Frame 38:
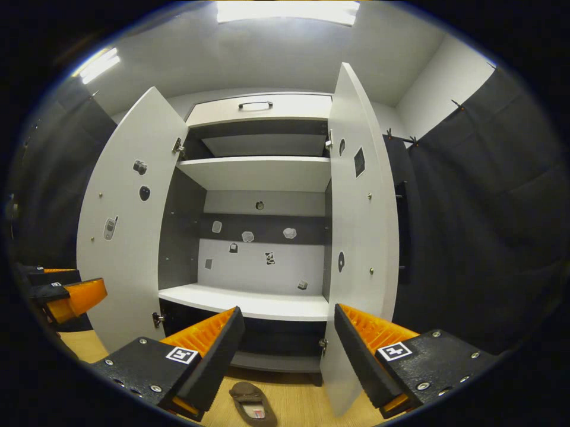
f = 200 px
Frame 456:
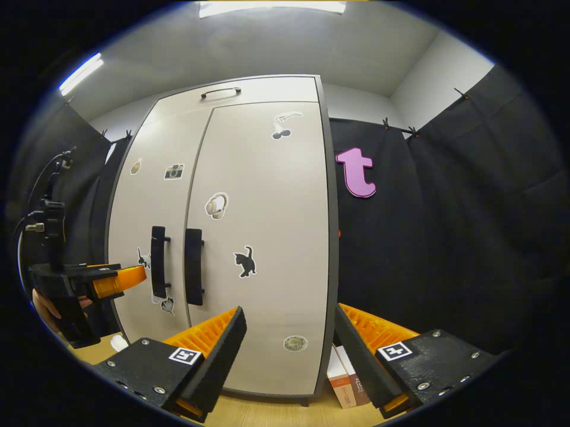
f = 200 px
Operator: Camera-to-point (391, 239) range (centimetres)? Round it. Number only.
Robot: 70
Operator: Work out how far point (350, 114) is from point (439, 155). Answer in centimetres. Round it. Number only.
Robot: 106
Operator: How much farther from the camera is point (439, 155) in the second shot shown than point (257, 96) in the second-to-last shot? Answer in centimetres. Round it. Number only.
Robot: 9
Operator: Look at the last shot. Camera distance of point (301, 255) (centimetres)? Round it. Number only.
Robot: 28
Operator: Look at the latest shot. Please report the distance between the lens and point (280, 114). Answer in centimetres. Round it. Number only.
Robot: 34
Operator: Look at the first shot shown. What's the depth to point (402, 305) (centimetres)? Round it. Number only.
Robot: 66
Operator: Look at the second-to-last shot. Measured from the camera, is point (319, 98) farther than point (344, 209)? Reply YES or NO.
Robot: YES
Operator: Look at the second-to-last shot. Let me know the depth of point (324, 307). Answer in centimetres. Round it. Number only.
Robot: 42
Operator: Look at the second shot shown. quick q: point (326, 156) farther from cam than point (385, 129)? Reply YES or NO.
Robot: NO
